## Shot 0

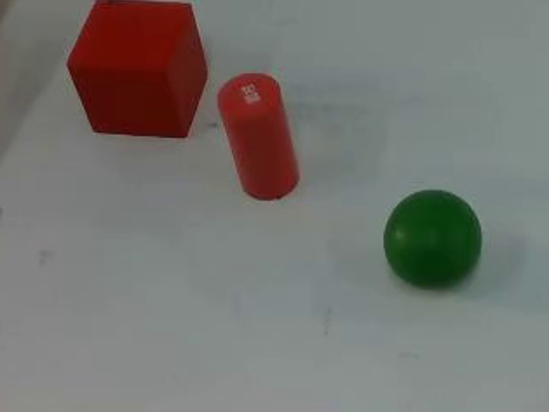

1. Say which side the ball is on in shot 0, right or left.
right
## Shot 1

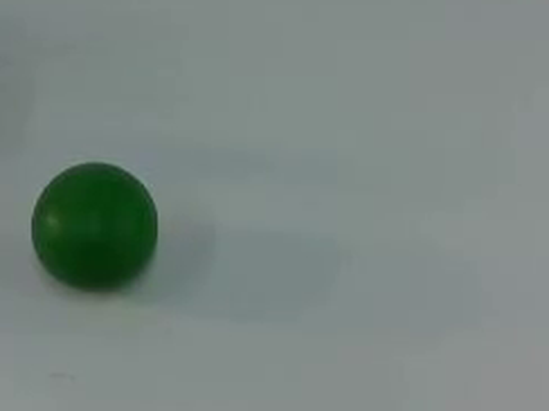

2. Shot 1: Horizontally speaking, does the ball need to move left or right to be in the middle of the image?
right
